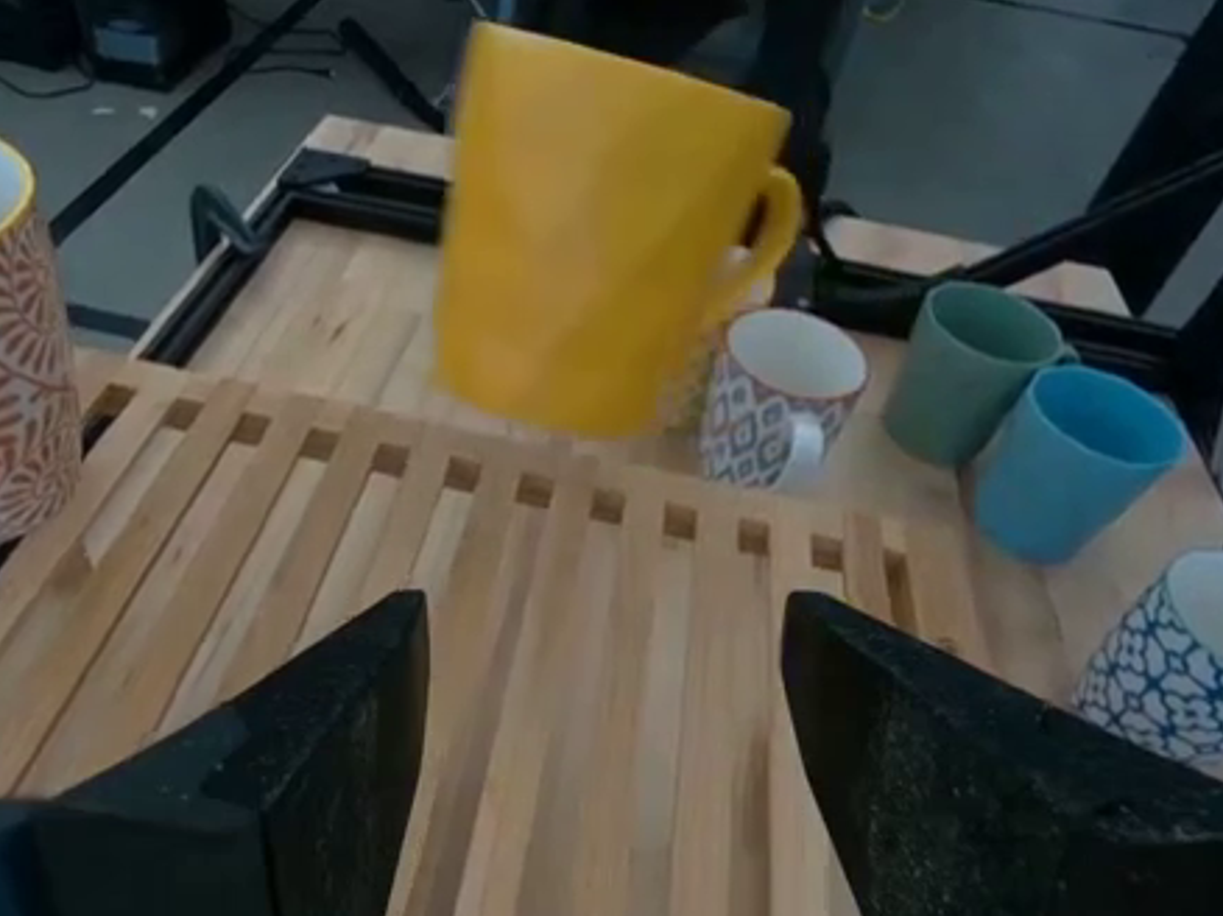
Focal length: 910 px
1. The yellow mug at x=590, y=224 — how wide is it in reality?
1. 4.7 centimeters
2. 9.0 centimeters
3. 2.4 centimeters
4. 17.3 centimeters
2
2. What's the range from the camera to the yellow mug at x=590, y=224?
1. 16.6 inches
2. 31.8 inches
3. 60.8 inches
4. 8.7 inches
4
